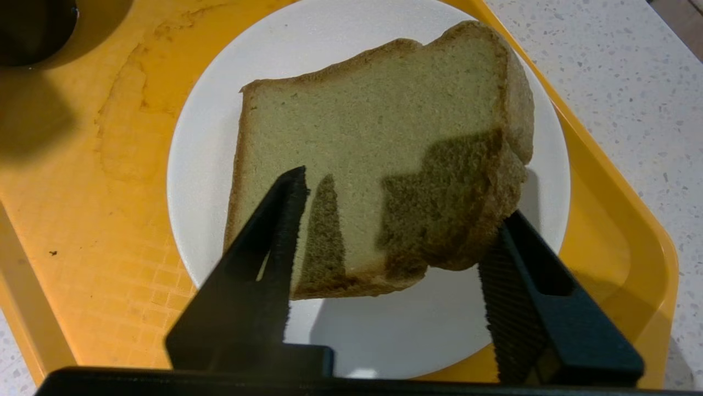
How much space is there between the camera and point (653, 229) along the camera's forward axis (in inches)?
6.69

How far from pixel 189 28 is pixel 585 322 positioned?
0.23 m

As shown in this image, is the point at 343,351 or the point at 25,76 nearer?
the point at 343,351

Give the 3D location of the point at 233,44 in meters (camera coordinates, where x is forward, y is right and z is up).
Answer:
(0.187, -0.062, 0.082)

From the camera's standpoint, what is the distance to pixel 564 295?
82mm

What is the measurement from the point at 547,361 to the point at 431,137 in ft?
0.21

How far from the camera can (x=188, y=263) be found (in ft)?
0.55

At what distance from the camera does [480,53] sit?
0.352ft

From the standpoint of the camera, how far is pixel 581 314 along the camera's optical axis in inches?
2.93

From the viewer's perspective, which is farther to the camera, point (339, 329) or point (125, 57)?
point (125, 57)

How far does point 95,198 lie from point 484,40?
0.21 meters

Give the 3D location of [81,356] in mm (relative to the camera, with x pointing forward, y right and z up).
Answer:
(181, -138, -80)

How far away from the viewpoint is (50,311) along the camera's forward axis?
0.605 feet

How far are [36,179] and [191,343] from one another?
7.79 inches

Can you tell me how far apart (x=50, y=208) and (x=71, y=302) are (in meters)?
0.05

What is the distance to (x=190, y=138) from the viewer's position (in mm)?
180

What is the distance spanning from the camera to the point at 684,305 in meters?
0.18

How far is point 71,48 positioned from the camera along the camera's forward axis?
8.23 inches

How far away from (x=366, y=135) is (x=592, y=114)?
0.15 meters

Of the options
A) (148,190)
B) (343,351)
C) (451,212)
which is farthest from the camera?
(148,190)

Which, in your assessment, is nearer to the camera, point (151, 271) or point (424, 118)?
point (424, 118)

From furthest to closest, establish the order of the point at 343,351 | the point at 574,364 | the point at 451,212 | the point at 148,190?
the point at 148,190, the point at 343,351, the point at 451,212, the point at 574,364

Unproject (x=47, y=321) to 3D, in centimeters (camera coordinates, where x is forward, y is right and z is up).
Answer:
(18.1, -15.4, -6.2)
